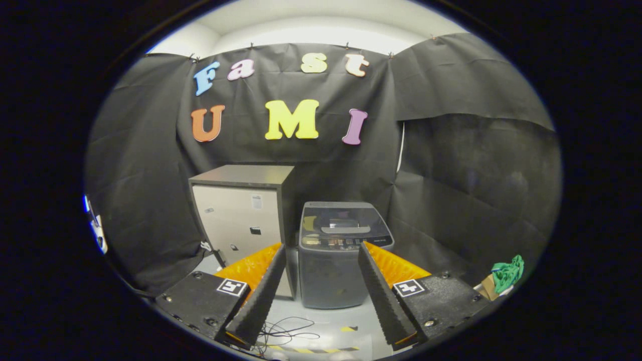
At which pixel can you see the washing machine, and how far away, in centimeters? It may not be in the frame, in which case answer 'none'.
(337, 255), 52 centimetres
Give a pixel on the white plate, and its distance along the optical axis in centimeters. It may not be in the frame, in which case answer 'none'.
none
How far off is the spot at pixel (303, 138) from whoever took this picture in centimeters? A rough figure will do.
Roughly 103 centimetres.
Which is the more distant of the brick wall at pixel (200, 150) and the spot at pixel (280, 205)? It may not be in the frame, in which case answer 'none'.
none
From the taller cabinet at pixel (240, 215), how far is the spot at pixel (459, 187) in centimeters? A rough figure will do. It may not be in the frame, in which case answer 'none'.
That's roughly 99 centimetres.
